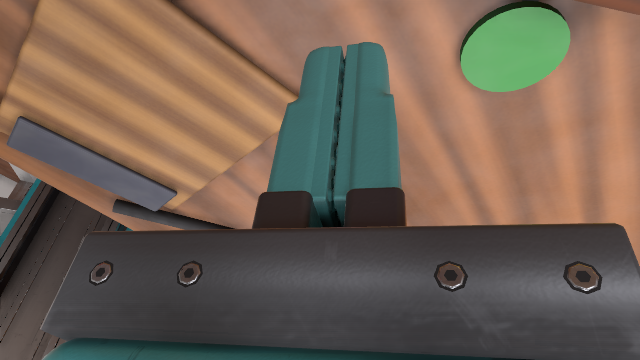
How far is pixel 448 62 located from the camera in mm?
260

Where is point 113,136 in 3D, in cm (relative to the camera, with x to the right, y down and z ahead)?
(-17.2, -3.6, 34.0)

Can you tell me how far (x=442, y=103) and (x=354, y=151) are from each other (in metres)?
0.221

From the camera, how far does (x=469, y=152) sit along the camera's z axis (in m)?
0.327

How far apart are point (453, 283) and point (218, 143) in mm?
296

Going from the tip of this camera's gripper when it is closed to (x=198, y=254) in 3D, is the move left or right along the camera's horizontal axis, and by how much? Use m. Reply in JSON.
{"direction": "left", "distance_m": 0.032}

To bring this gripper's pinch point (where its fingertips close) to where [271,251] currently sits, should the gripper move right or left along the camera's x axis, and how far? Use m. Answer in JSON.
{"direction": "left", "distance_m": 0.019}

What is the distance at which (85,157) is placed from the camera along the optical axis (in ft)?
1.170

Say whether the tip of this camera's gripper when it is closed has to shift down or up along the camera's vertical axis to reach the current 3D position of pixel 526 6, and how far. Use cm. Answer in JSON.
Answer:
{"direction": "up", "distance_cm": 6.7}

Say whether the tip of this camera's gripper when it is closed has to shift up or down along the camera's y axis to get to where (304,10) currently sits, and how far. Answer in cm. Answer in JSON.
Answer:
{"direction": "up", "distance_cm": 7.3}

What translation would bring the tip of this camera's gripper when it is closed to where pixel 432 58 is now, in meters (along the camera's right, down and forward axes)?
(0.061, -0.051, 0.131)

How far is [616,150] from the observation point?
31.0 centimetres

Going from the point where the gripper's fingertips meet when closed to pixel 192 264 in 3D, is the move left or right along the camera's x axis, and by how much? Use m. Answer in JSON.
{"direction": "left", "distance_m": 0.033}

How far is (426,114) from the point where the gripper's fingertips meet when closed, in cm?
18.4

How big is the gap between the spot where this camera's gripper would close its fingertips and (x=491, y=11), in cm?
15.0

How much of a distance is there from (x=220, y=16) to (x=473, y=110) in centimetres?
18.2

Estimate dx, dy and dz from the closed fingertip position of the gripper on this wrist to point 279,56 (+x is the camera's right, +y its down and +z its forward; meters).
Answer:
(-0.037, -0.055, 0.141)

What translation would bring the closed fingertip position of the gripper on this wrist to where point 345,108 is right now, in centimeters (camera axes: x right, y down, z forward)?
(-0.4, 1.0, -3.0)

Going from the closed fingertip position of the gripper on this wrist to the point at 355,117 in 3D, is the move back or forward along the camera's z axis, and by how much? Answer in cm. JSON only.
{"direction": "back", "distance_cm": 3.4}

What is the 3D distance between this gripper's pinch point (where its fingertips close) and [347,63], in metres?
0.021
